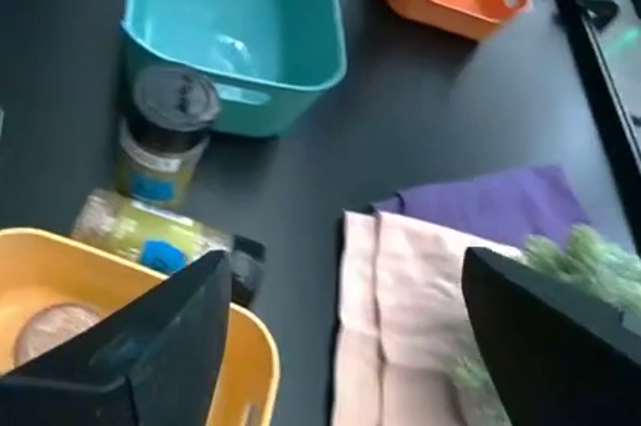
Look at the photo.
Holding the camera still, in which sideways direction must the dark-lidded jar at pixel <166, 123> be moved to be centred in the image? right
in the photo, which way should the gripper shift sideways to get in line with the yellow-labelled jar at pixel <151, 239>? left
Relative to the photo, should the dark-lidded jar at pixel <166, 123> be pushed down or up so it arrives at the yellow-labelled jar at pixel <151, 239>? down
